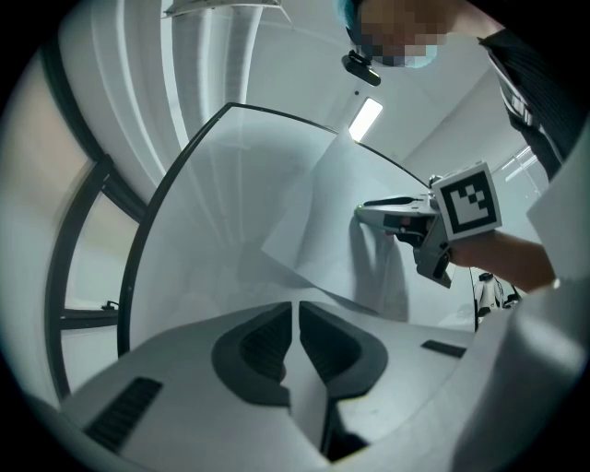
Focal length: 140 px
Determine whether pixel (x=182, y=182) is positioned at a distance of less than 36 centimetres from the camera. Yes.
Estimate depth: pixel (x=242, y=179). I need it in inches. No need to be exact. 8 inches.
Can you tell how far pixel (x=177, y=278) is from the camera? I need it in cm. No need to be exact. 12 centimetres.
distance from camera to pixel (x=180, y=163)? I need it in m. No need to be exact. 0.17 metres.
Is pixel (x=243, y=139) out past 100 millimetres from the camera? Yes.
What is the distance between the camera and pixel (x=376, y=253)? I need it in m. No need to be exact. 0.23 metres.
